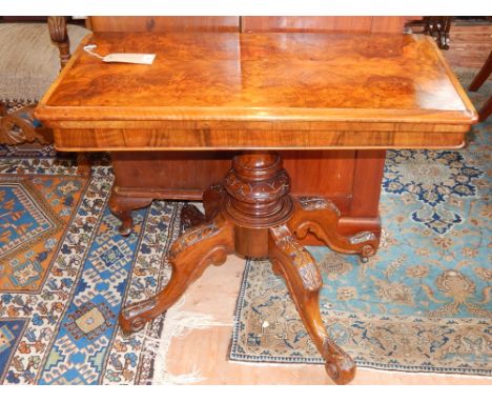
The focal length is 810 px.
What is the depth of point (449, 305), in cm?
212.1
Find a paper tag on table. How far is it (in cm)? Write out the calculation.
Pixel: (129, 58)
Opposite edges: (102, 58), (155, 57)
Size in the image = √((155 - 102)² + (58 - 57)²) = 53 px
Actual size ≈ 11.1 cm
Depth = focal length · actual size / size in the image = 810 · 11.1 / 53 = 169.6 cm
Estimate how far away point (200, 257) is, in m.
1.990
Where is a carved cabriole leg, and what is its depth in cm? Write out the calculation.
Pixel: (308, 299)
Opposite edges: (277, 227), (344, 383)
Size in the image = √((344 - 277)² + (383 - 227)²) = 170 px
Actual size ≈ 39.8 cm
Depth = focal length · actual size / size in the image = 810 · 39.8 / 170 = 189.6 cm
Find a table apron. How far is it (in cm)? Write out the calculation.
Pixel: (246, 139)
Opposite edges: (57, 139), (464, 139)
Size in the image = 464 - 57 = 407 px
Actual size ≈ 78.4 cm
Depth = focal length · actual size / size in the image = 810 · 78.4 / 407 = 156.0 cm
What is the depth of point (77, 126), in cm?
155.1
